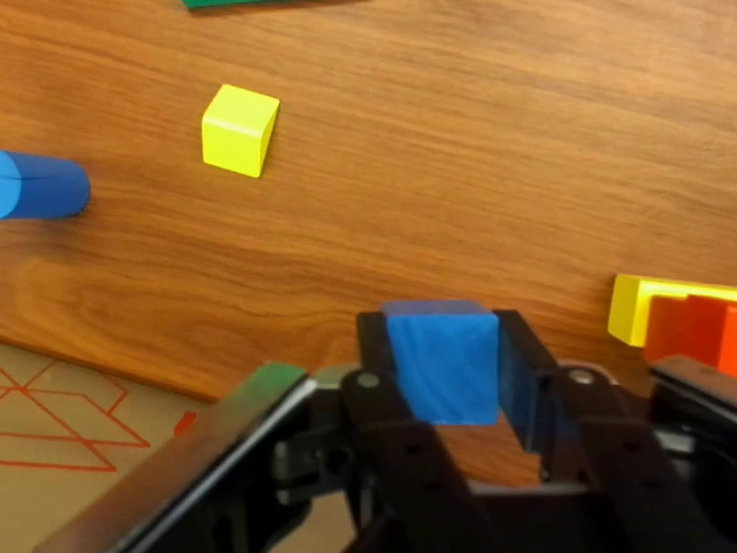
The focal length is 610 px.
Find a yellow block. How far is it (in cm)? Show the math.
Pixel: (241, 111)
Opposite edges: (225, 168), (246, 90)
Span in pixels = √((246 − 225)² + (168 − 90)²) = 81 px
True span ≈ 3.8 cm
Distance = focal length × true span / span in pixels = 610 × 3.8 / 81 = 28.6 cm
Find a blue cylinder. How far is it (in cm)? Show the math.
Pixel: (12, 186)
Opposite edges: (22, 153), (22, 217)
Span in pixels = 217 − 153 = 64 px
True span ≈ 2.7 cm
Distance = focal length × true span / span in pixels = 610 × 2.7 / 64 = 25.7 cm
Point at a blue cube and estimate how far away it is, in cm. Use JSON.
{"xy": [440, 331], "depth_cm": 16.4}
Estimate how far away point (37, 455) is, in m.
0.280
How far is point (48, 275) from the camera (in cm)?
31.7
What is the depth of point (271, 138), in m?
0.299
